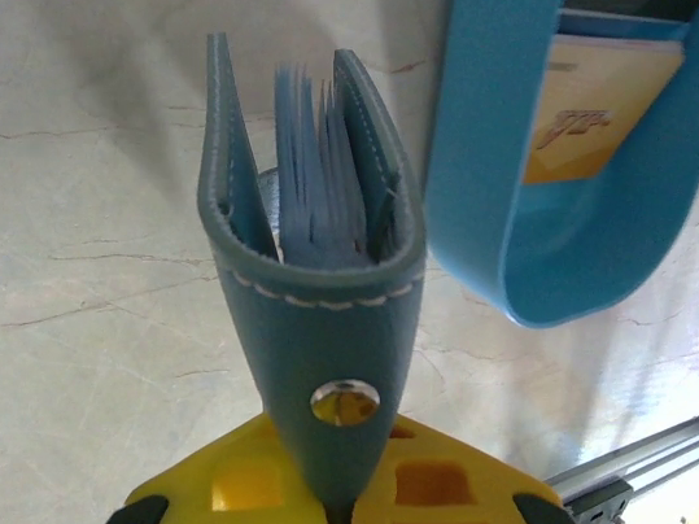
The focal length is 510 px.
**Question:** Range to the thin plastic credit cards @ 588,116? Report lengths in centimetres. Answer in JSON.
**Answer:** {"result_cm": 18.1}

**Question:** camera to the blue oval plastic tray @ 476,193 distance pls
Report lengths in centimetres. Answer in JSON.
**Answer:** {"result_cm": 14.9}

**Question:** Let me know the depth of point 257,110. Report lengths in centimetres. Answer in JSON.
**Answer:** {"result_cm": 13.9}

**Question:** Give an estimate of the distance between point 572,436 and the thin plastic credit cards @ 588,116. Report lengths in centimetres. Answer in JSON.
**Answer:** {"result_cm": 24.2}

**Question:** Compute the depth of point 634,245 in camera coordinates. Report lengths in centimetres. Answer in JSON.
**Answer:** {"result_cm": 20.5}

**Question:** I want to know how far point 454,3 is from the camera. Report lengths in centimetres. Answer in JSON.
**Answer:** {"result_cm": 14.7}

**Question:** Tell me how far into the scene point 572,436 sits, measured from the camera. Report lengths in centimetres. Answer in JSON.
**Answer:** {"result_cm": 34.5}

